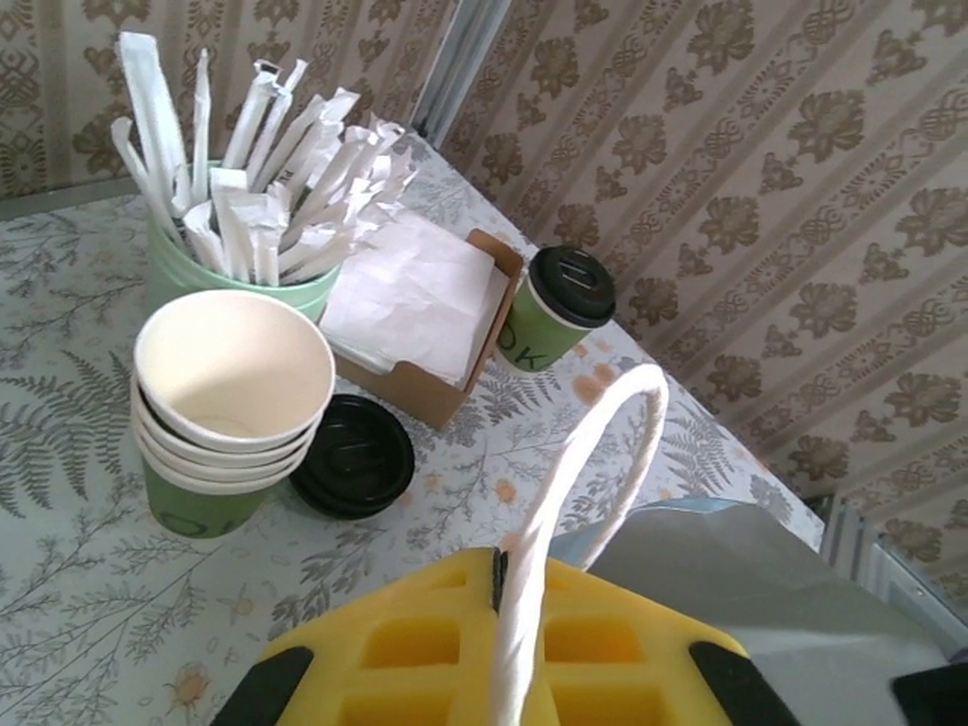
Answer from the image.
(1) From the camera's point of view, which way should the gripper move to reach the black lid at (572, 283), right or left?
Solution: right
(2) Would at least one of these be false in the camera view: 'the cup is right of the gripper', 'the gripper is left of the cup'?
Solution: yes
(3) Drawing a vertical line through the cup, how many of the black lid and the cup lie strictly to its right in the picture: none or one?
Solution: one
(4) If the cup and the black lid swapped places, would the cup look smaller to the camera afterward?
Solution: yes
